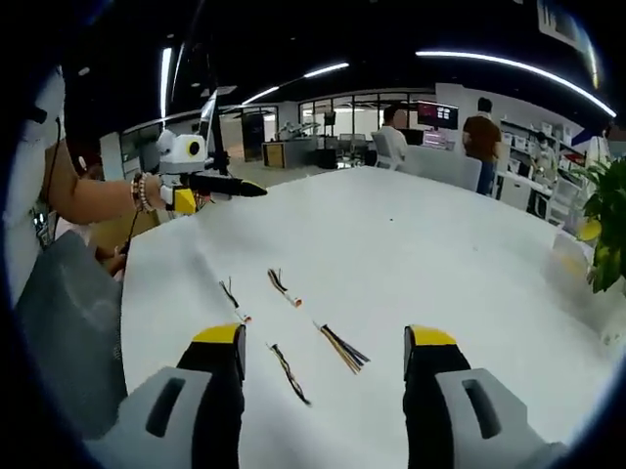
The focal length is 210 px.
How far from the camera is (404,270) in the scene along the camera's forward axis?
30.9cm

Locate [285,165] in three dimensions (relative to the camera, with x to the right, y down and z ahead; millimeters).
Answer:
(-811, -1720, 4630)

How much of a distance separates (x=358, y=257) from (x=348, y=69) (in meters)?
5.539

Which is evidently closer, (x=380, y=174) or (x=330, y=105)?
(x=380, y=174)

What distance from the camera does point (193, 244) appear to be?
40.2 centimetres

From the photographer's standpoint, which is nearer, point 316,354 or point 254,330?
point 316,354

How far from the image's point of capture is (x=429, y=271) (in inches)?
11.86

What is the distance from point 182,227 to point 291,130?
5.245m

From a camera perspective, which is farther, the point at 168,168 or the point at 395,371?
the point at 168,168

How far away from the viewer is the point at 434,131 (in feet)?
8.241

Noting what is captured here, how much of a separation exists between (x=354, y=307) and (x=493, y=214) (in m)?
0.624

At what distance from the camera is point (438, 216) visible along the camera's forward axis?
490mm

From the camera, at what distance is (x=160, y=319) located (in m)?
0.216

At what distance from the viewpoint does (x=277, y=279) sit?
30.0 cm

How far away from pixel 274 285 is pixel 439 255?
0.293 meters

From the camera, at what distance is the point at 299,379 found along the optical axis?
0.167m

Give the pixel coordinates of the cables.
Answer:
(284,285)

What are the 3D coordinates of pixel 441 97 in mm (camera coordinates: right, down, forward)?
(2958, -3431, 3484)
